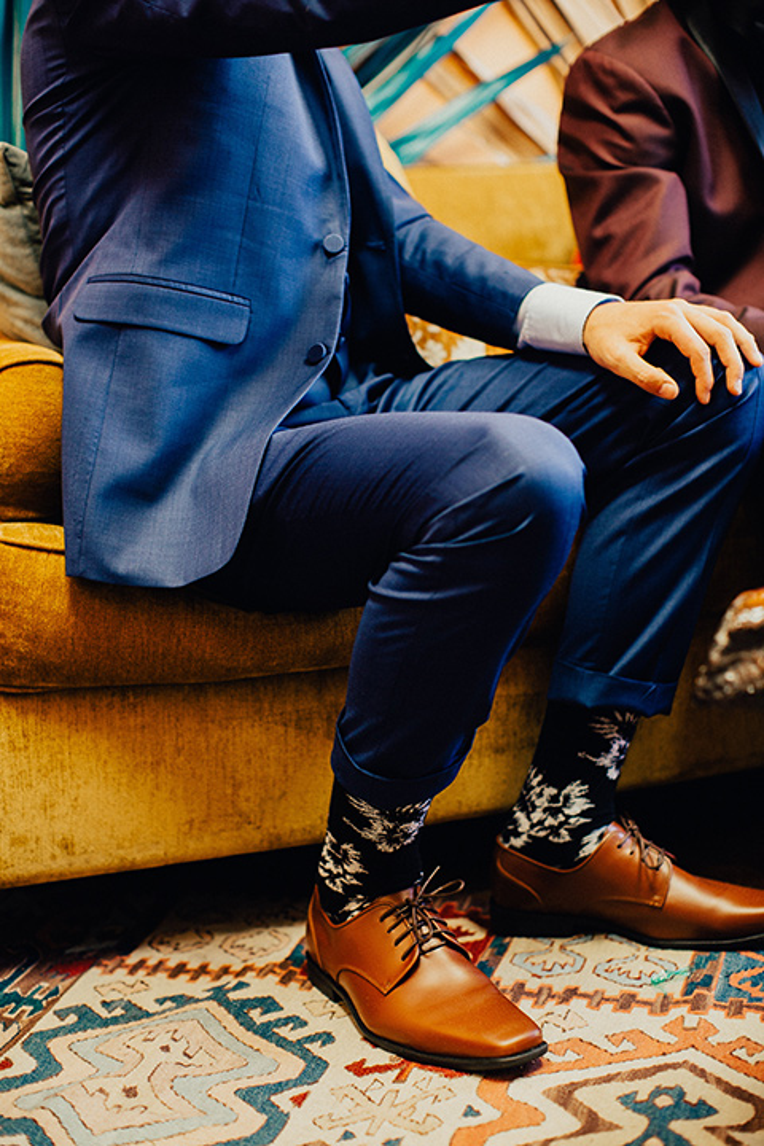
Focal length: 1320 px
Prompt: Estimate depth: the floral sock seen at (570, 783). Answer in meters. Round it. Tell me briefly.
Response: The camera is 1.3m from the floral sock seen at (570, 783).

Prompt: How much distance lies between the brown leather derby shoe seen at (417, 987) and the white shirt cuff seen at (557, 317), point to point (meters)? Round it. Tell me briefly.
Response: The distance is about 0.7m.

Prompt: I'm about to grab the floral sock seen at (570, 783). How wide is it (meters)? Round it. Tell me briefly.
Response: About 0.1m.

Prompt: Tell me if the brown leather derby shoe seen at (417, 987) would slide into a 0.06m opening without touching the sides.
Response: No.

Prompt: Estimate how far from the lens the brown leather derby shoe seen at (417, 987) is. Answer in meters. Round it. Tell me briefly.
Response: Around 1.2m.

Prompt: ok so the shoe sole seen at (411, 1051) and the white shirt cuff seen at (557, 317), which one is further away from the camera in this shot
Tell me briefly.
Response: The more distant is the white shirt cuff.

